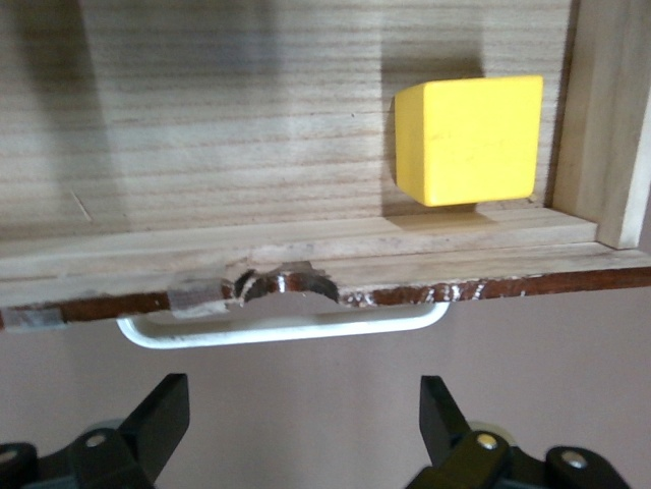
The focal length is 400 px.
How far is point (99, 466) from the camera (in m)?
0.093
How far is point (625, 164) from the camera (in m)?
0.173
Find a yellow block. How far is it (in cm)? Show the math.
Location: (466, 132)
Edges: (466, 80), (474, 202)
Size in the image = √((474 − 466)² + (202 − 80)²) = 122 px
Real size ≈ 4.9 cm
Distance = focal length × real size ÷ size in the image = 400 × 4.9 ÷ 122 = 16.1 cm
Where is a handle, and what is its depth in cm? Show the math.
Location: (140, 330)
Edges: (123, 334), (438, 320)
Size in the image = √((438 − 123)² + (334 − 320)²) = 315 px
Real size ≈ 15.9 cm
Distance = focal length × real size ÷ size in the image = 400 × 15.9 ÷ 315 = 20.2 cm
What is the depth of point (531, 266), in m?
0.167
